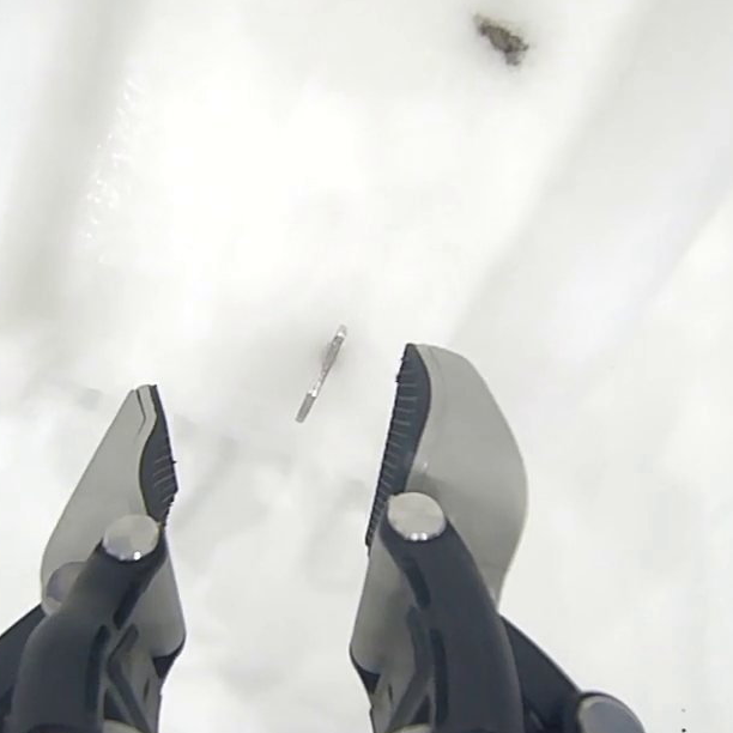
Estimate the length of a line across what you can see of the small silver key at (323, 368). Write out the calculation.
Actual size ≈ 3.4 cm
Opposite edges: (297, 422), (344, 326)
Size in pixels = √((344 − 297)² + (422 − 326)²) = 107 px
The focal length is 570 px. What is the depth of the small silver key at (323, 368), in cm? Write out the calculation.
Distance from the camera = focal length × actual size ÷ size in pixels = 570 × 3.4 ÷ 107 = 18.1 cm
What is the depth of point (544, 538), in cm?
23.1
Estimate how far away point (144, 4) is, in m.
0.134
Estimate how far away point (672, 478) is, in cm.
22.0
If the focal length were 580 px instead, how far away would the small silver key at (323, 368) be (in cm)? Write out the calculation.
Distance from the camera = focal length × actual size ÷ size in pixels = 580 × 3.4 ÷ 107 = 18.4 cm
